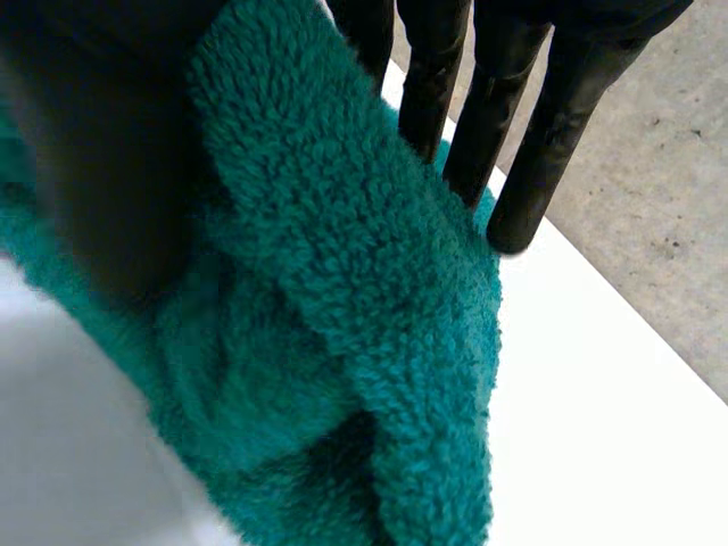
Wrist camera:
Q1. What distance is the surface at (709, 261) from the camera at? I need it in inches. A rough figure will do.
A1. 18

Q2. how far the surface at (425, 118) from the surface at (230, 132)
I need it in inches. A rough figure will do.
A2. 4

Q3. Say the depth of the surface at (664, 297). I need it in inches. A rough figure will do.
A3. 19

